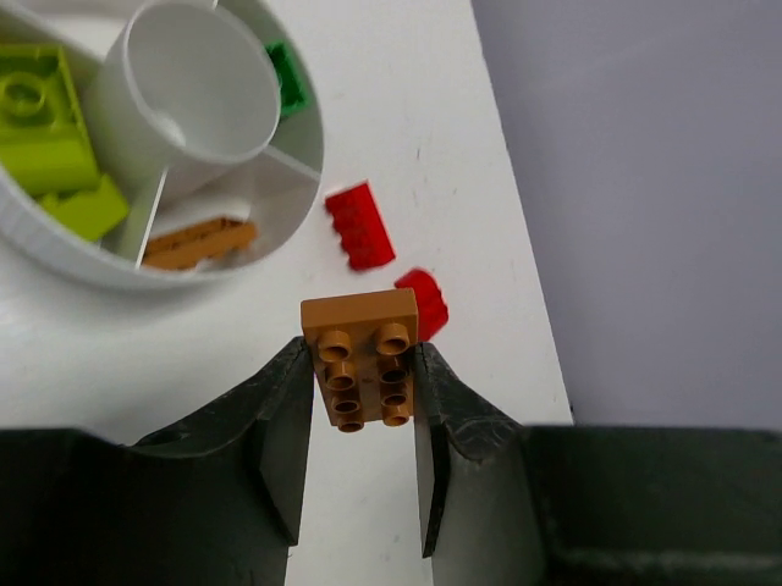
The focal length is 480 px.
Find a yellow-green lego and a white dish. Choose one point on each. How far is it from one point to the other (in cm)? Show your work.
Yellow-green lego: at (47, 155), depth ≈ 17.2 cm
White dish: at (270, 192), depth ≈ 26.0 cm
Offset in the image plane ≈ 6.2 cm
Depth offset = 26.0 − 17.2 = 8.8 cm
Distance = √(offset in the image plane² + depth offset²) = √(6.2² + 8.8²) = 10.8 cm
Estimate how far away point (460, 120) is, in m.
0.50
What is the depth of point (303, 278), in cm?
35.0
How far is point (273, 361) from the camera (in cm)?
12.2
